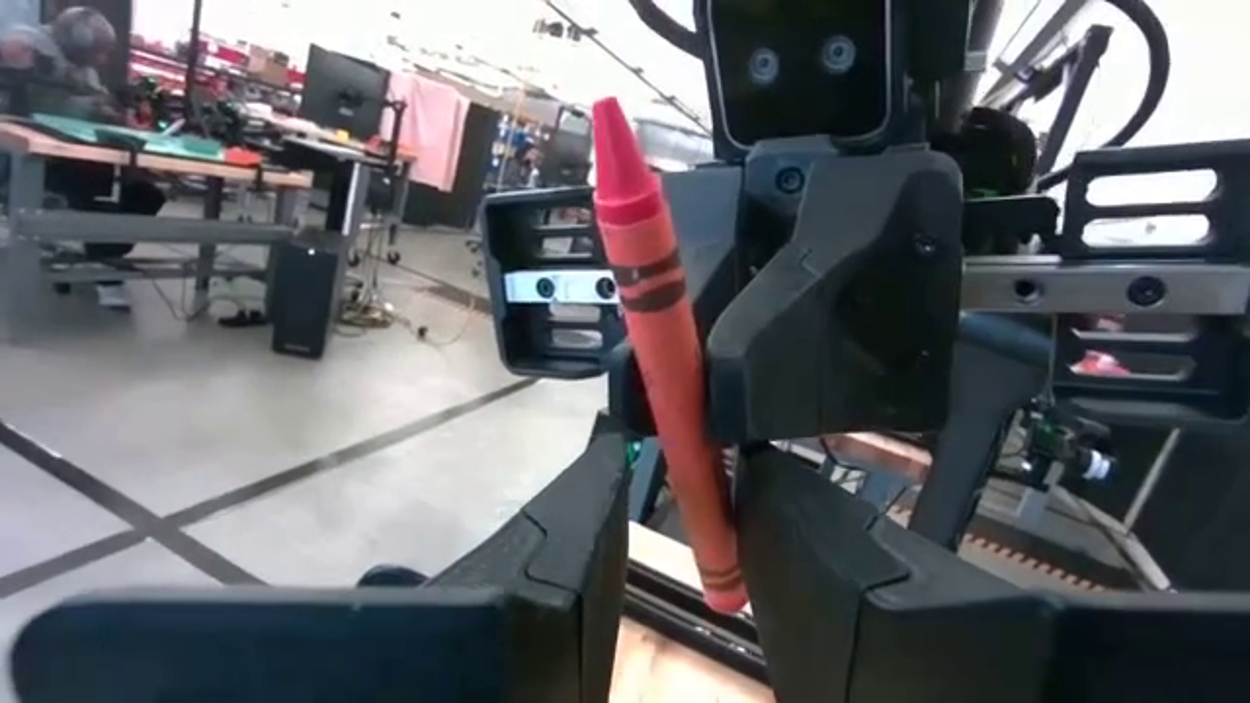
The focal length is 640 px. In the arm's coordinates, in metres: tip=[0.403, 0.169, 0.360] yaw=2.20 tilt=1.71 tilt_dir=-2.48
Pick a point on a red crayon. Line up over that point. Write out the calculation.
Red crayon: pixel (655, 315)
Spot straight below the gripper: (687, 467)
Gap right in the picture ≈ -0.014 m
Gap up in the picture ≈ -0.022 m, ignoring height (the point only appears above the landing spot because of the viewpoint)
Picture right, in the arm's axes = (cos(yaw), sin(yaw)) = (cos(2.20), sin(2.20)) = (-0.589, 0.808)
Picture up, in the arm's axes = (-sin(yaw), cos(yaw)) = (-0.808, -0.589)
Move = gap right · picture right + gap up · picture up = -0.014 · (-0.589, 0.808) + (-0.022) · (-0.808, -0.589) = (0.026, 0.002) m
New position = tip + move = (0.403, 0.169) + (0.026, 0.002) = (0.429, 0.171) m
Distance to move = √(0.026² + 0.002²) = 0.026 m
Already lined up (within 0.02 m)? 0.026 ≥ 0.02, so no
